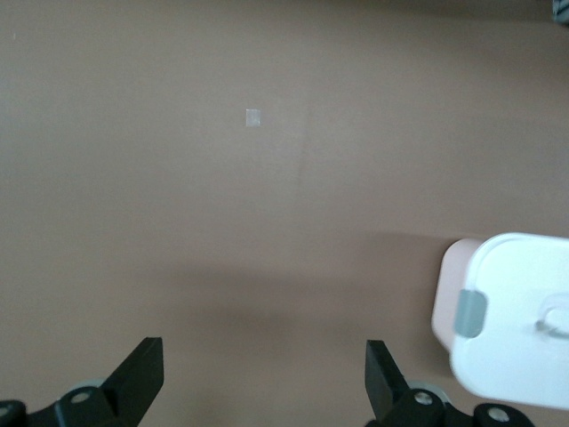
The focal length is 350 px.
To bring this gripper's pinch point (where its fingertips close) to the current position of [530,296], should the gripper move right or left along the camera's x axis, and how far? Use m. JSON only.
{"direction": "right", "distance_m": 0.349}

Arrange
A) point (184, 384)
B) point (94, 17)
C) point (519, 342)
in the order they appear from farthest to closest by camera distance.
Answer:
point (184, 384)
point (94, 17)
point (519, 342)

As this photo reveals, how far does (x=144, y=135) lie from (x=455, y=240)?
581mm

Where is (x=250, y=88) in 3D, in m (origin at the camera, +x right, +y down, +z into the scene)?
(-0.063, -0.219, 0.585)

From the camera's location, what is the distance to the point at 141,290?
0.623 metres

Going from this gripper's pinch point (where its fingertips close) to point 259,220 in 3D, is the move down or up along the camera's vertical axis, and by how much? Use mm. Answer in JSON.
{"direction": "up", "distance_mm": 57}

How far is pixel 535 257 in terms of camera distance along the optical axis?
0.466m

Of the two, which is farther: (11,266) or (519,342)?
(11,266)

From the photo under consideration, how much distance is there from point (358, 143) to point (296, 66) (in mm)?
168

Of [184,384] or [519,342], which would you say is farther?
[184,384]

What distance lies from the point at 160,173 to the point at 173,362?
1.146 ft

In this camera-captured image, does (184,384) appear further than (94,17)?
Yes

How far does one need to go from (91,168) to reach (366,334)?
0.577 meters

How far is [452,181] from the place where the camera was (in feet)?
1.991

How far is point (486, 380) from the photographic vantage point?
48.9 centimetres

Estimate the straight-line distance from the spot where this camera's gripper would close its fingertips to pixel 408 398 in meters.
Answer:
0.076

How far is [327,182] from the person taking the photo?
0.604 m

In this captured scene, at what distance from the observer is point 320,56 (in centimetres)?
58.1

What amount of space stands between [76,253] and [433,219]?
0.641 m

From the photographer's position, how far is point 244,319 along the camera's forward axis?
63.2cm

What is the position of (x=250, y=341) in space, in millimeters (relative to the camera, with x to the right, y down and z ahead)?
(-69, 229, 637)

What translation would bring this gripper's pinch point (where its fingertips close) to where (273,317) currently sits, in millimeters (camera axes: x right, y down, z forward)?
(-15, 121, 468)

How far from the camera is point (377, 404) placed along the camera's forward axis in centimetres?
13.0

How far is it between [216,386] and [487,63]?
29.76 inches

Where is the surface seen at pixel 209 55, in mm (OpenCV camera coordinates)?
(-131, -273, 578)

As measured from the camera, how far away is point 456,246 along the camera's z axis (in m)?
0.583

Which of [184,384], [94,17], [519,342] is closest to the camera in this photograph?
[519,342]
